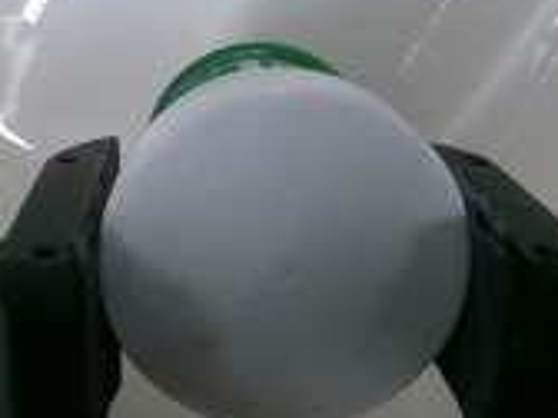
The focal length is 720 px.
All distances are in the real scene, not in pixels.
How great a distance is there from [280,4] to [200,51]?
2.1cm

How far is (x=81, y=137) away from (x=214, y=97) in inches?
3.84

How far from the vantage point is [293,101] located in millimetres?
81

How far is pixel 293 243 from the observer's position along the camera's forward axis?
0.09 meters

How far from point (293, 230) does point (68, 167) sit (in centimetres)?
3.4

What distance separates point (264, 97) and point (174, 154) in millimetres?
12

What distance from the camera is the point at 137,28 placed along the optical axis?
0.16m

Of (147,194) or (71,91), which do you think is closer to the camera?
(147,194)

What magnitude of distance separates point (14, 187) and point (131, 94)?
0.119ft

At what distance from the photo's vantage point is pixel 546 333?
0.08m

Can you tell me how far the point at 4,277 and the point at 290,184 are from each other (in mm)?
33

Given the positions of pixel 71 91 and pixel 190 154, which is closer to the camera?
pixel 190 154

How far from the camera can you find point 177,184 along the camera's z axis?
83mm

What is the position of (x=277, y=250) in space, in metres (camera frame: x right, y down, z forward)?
(-0.001, 0.005, 0.085)

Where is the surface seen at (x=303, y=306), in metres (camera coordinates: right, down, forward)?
(0.003, 0.012, 0.088)

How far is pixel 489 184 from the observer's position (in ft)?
0.32

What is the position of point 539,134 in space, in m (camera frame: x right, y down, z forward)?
(0.060, -0.018, 0.176)

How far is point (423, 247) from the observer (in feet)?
0.29

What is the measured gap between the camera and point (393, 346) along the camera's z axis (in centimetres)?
9.0

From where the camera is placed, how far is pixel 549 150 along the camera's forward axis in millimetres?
177
